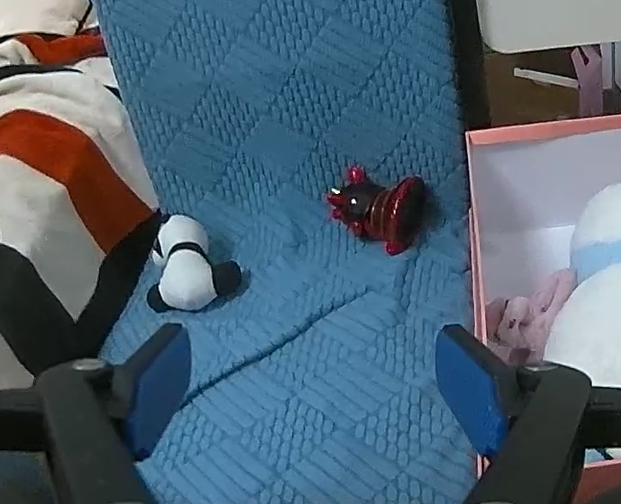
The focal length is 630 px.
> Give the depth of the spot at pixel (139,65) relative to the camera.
Close to 0.612 meters.
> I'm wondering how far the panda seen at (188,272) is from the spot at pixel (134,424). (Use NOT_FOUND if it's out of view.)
Estimated: 0.520 meters.
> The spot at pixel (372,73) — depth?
Close to 0.563 meters.
